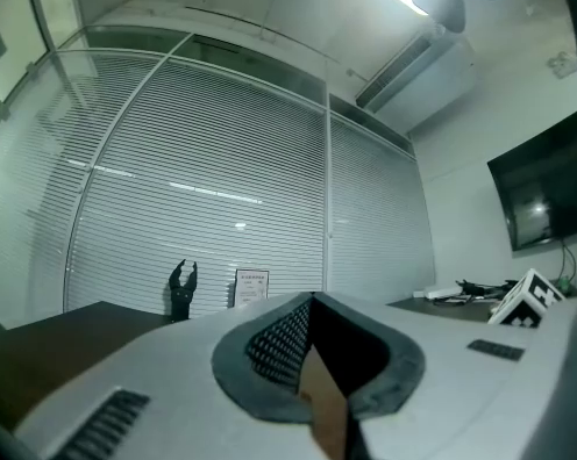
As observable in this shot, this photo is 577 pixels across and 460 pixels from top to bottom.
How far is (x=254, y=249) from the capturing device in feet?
2.752

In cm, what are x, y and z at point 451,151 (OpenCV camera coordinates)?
(165.8, -75.9, 122.0)

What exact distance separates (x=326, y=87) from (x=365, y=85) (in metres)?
0.474

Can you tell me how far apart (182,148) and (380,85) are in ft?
5.661

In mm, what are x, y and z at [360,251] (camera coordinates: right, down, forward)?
(453, 146, 1069)

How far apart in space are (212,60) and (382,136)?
65.90 inches

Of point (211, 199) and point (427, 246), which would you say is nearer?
point (211, 199)

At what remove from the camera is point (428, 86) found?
3.202 ft

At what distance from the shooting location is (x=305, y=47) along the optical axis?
4.284ft

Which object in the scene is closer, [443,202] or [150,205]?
[150,205]

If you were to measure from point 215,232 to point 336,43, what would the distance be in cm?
228.8

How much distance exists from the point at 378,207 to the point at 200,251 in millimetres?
1185

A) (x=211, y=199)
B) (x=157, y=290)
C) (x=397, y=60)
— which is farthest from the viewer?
(x=397, y=60)

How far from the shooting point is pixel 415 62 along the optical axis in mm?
817

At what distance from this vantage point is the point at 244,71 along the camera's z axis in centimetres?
98.8

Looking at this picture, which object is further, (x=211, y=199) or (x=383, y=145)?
(x=383, y=145)

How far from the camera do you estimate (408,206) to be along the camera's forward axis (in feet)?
4.483

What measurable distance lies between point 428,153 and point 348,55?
1521mm

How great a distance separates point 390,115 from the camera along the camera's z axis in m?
1.445

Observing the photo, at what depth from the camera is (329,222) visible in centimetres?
101.0

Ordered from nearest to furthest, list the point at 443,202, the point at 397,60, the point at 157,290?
the point at 157,290 < the point at 397,60 < the point at 443,202

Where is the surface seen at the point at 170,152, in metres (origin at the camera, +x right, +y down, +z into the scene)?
(-0.593, -0.359, 0.742)

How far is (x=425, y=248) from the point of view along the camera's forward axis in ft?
4.440
